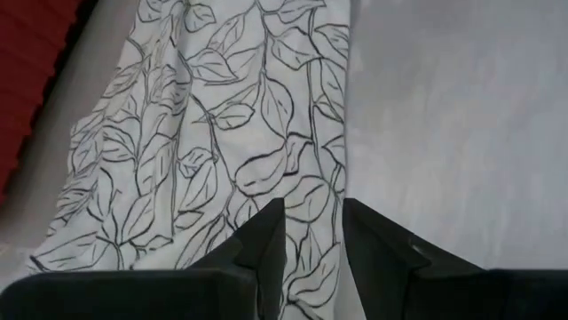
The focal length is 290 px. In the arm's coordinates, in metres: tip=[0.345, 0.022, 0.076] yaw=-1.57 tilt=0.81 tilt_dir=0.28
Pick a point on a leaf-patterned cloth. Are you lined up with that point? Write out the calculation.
Leaf-patterned cloth: pixel (208, 137)
Spot straight below the gripper: (338, 242)
Error right in the picture: about -0.095 m
Error up in the picture: about 0.084 m
Picture right, in the arm's axes = (cos(yaw), sin(yaw)) = (cos(-1.57), sin(-1.57)) = (0.001, -1.000)
Picture up, in the arm's axes = (-sin(yaw), cos(yaw)) = (1.000, 0.001)
Move = error right * picture right + error up * picture up = -0.095 * (0.001, -1.000) + 0.084 * (1.000, 0.001) = (0.084, 0.095) m
New position = tip + move = (0.345, 0.022) + (0.084, 0.095) = (0.429, 0.117) m
Distance to move = sqrt(0.084^2 + 0.095^2) = 0.127 m
Lined up (within 0.02 m)? 0.127 >= 0.02, so no
